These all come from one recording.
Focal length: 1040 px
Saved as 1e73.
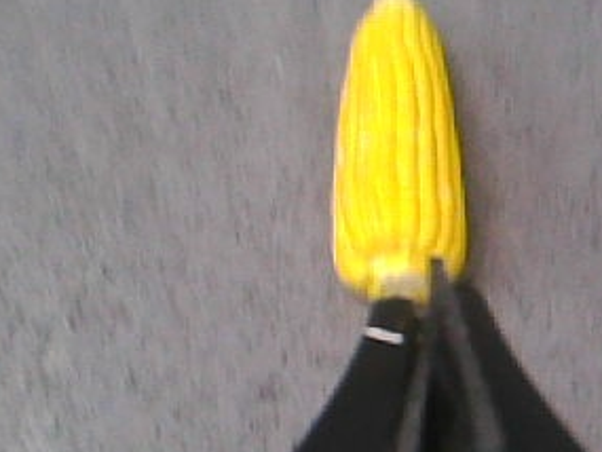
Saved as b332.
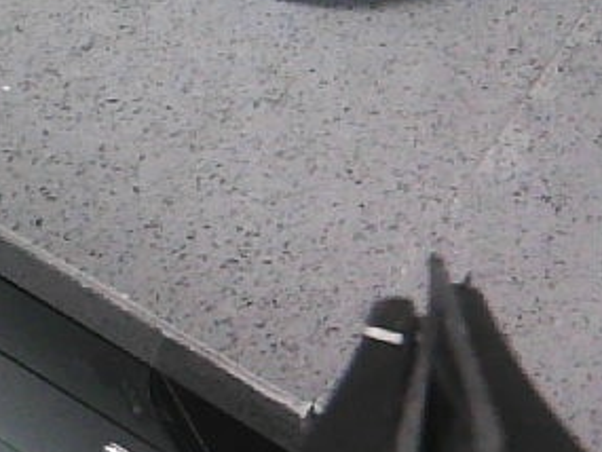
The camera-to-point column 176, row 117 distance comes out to 410 mm.
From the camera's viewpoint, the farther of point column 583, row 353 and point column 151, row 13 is point column 151, row 13.
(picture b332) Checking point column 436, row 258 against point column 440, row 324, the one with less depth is point column 440, row 324.
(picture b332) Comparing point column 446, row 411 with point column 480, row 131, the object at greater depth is point column 480, row 131.
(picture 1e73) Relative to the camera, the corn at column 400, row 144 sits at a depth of 400 mm.
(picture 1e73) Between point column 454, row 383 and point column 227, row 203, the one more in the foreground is point column 454, row 383.
